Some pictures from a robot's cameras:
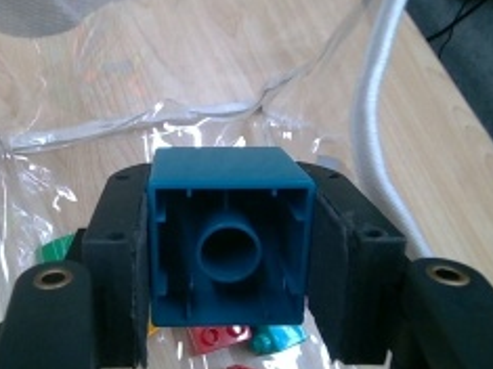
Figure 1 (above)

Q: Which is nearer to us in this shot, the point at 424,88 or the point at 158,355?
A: The point at 158,355
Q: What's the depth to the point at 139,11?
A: 35.3 cm
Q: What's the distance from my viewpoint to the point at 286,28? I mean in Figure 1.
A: 39.2 cm
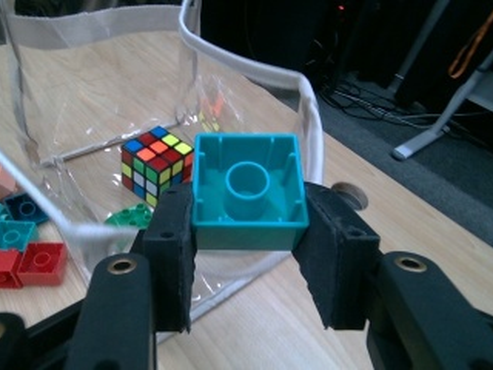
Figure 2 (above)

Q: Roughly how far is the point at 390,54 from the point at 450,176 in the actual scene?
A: 85.1 cm
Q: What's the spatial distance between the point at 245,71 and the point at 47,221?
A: 25.0 cm
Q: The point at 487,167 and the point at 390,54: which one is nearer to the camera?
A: The point at 487,167
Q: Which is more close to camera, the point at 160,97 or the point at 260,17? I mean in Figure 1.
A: The point at 160,97
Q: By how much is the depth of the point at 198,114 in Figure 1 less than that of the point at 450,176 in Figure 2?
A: 134.6 cm
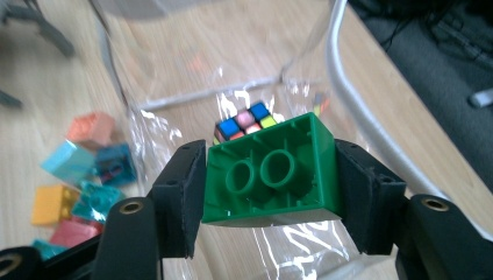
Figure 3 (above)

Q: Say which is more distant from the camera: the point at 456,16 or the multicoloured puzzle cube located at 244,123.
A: The point at 456,16
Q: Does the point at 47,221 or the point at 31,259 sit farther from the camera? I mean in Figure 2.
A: The point at 47,221
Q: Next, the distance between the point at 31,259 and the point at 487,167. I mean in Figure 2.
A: 206.8 cm
